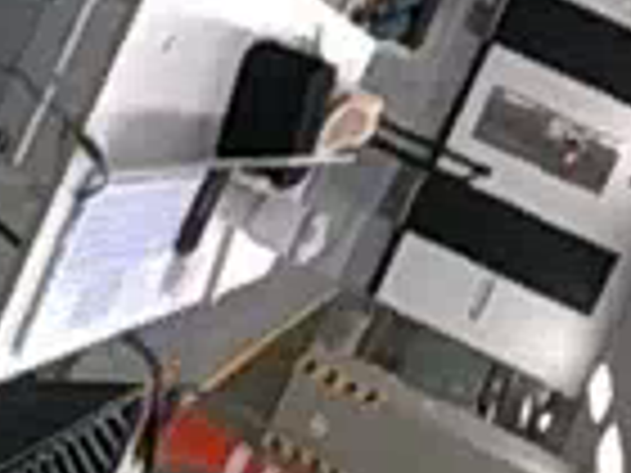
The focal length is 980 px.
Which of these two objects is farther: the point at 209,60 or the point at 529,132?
the point at 529,132

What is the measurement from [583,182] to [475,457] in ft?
11.18

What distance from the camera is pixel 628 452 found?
7.06 meters

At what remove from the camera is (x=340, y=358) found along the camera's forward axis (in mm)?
8433

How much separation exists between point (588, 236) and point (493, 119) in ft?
5.21

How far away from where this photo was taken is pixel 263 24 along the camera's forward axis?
149.5 cm

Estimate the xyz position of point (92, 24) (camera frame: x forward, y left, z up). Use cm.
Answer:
(246.7, 53.2, 52.2)

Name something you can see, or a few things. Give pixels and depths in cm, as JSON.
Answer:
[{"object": "orange-and-white cone", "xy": [232, 457], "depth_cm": 486.6}]

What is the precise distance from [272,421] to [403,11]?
4046mm

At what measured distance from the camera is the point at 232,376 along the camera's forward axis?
6.67 meters

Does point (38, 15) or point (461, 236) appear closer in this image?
point (38, 15)

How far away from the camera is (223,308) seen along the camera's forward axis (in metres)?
5.78

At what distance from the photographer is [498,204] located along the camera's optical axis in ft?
33.40

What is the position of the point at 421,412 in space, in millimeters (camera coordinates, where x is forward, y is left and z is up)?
(8113, -892, -1428)

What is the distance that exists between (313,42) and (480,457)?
21.894 feet

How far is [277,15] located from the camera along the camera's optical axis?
1.53 meters

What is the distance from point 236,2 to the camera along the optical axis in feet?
4.47
